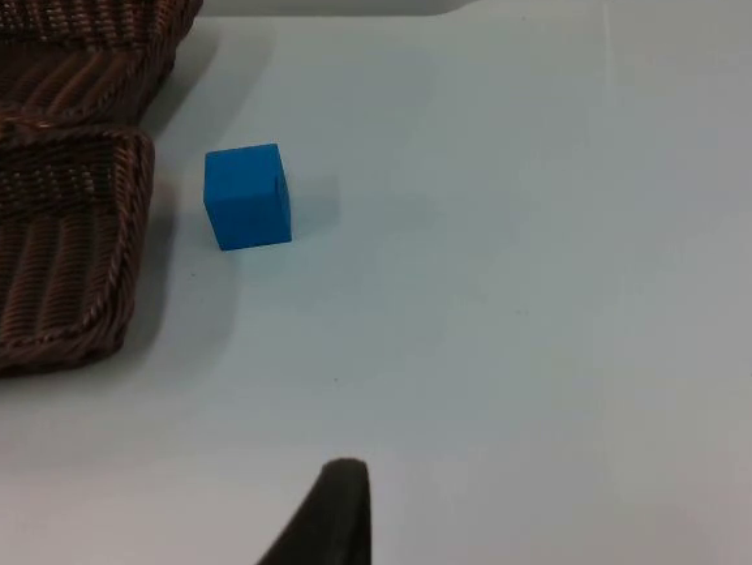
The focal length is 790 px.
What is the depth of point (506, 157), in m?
0.601
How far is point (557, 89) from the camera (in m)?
0.652
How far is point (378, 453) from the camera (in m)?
0.445
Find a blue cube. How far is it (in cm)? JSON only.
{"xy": [244, 195], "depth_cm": 52.0}
